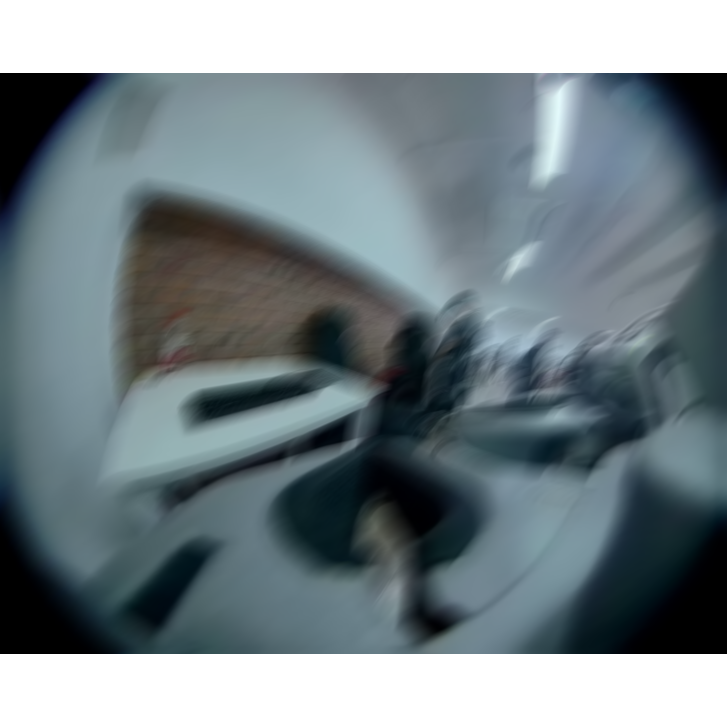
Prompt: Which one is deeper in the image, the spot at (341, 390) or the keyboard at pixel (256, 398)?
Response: the spot at (341, 390)

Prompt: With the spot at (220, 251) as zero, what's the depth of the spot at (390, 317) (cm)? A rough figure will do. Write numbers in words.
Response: one hundred forty-three centimetres

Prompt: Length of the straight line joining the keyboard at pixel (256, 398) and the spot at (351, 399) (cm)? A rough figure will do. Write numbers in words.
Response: thirty-two centimetres

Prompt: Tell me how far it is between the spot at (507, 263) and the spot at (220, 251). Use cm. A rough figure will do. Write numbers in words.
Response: four hundred eighteen centimetres

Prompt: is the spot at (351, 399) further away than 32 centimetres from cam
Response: yes

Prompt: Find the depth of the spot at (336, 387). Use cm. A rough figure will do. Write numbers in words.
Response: sixty-nine centimetres

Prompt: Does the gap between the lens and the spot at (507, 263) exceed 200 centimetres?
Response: yes

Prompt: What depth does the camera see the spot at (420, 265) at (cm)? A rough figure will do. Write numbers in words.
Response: two hundred six centimetres

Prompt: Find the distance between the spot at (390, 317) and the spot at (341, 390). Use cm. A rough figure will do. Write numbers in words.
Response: one hundred forty-nine centimetres

